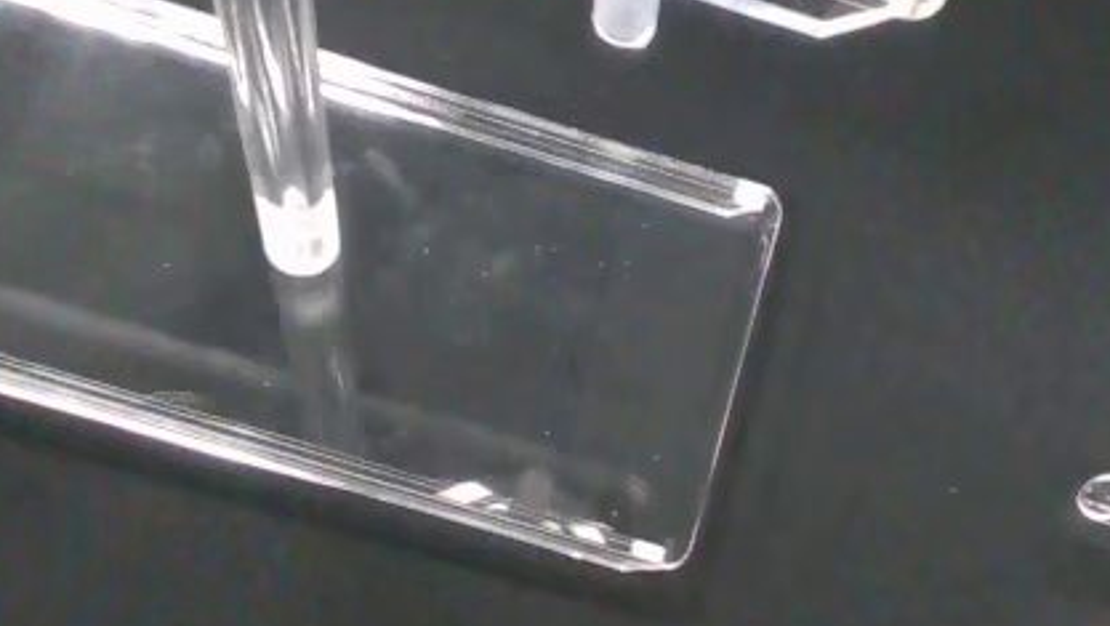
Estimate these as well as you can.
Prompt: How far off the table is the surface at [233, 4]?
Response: 0.097 m

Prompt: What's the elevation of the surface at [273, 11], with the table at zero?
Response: 0.095 m

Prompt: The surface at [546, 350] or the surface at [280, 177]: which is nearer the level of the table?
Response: the surface at [546, 350]

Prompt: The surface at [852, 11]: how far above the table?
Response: 0.179 m

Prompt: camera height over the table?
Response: 0.330 m

